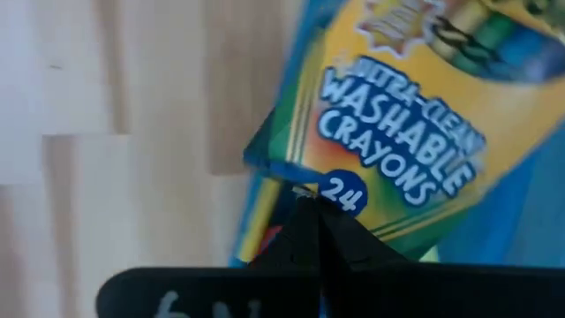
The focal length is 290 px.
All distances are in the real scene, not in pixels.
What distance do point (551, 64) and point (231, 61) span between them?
0.139 meters

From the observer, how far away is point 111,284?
0.035 m

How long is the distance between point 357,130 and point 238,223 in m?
0.111

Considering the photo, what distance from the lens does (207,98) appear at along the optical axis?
0.163 m

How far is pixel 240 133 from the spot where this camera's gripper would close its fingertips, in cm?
7.8

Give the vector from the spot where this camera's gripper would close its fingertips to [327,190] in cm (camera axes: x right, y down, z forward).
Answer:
(0.2, -1.0, -2.3)

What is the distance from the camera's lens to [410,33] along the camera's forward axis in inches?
3.17

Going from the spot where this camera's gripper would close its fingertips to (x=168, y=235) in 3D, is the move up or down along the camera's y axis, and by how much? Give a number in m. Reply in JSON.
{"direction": "down", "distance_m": 0.024}

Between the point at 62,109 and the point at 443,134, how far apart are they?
0.581ft

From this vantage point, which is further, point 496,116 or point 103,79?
point 103,79

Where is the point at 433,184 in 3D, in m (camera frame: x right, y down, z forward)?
(0.044, 0.007, 0.084)

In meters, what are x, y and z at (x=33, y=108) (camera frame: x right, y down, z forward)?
(-0.130, -0.027, 0.146)

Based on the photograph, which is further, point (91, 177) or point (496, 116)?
point (91, 177)

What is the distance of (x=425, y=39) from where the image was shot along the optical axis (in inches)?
3.15

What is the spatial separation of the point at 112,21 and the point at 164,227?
0.115m

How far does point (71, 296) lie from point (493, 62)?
21.4 cm

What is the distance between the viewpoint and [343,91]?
0.082 meters

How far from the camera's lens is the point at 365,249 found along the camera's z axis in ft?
0.216

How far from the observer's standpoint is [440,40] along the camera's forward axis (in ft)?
0.262

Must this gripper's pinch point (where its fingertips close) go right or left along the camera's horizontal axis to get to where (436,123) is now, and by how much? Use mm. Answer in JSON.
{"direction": "right", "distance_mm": 33}

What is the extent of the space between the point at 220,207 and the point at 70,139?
0.087 meters

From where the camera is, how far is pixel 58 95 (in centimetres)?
14.8

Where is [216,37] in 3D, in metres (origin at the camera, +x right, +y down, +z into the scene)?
(-0.039, -0.070, 0.163)

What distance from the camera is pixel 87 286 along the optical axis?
0.508 feet
